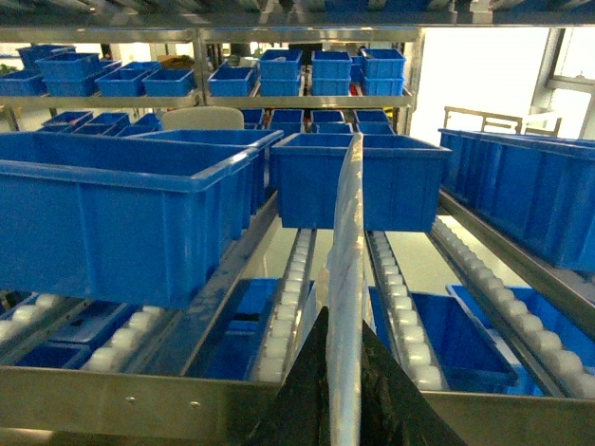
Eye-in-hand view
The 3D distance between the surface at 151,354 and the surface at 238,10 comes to 35 inches.
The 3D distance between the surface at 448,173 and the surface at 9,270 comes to 38 inches.
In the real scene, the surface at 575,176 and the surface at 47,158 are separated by 37 inches, point to point.
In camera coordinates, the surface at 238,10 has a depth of 39 inches.
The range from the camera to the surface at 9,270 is 20 inches.
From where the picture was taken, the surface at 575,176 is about 20 inches away.
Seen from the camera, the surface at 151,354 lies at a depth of 17 inches.
